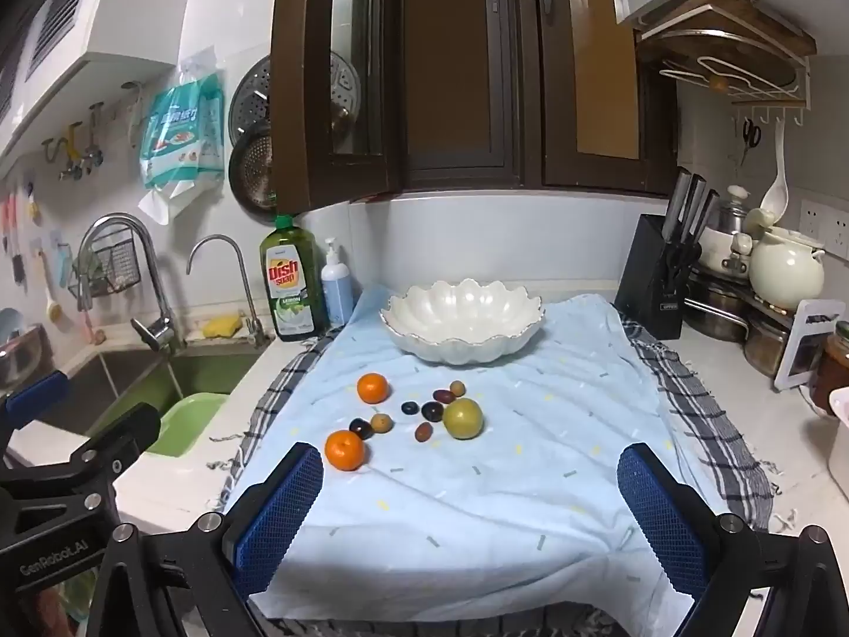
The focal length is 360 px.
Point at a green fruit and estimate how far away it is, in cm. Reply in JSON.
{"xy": [463, 419], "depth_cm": 41.1}
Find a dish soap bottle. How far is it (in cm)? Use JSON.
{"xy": [287, 251], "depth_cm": 59.8}
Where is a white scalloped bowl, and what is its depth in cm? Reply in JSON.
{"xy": [463, 323], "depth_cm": 70.7}
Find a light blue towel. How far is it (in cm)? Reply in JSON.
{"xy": [515, 517], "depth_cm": 31.2}
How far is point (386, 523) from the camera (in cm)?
30.7
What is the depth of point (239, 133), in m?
0.569
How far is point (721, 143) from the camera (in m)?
0.599
